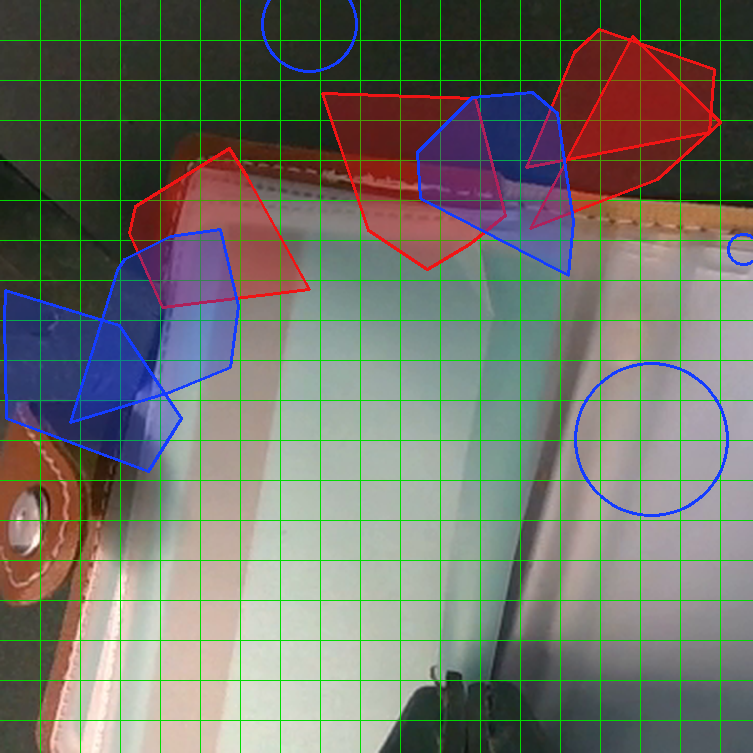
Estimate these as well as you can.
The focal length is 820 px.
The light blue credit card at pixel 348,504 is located 1.2 inches from the end effector's fingertips.
